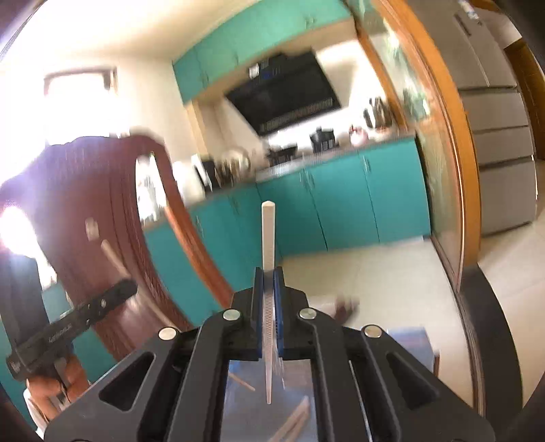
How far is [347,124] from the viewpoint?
1.650 metres

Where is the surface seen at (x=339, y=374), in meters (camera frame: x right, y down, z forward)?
(0.020, 0.045, 0.046)

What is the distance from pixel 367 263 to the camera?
4.403 ft

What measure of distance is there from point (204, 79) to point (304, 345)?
2175 mm

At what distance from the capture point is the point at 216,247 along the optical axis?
3.950 ft

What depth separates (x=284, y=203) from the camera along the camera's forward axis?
164.1 centimetres

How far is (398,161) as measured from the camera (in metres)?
1.158

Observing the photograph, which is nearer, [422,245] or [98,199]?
[98,199]

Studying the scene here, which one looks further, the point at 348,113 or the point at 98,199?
the point at 348,113

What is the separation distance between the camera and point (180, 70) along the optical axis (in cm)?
166.9

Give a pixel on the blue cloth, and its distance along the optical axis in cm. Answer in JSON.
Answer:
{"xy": [409, 340], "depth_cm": 29.3}

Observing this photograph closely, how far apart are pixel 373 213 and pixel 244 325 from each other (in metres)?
1.492

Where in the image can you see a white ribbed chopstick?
(268, 235)

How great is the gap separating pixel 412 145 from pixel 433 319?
104.5 cm

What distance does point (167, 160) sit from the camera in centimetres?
39.4

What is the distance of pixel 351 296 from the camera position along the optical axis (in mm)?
1099

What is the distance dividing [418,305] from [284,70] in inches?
72.98

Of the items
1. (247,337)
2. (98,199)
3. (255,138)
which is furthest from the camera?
(255,138)

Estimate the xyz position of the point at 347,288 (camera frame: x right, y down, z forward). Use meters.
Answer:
(0.482, 0.420, 1.188)
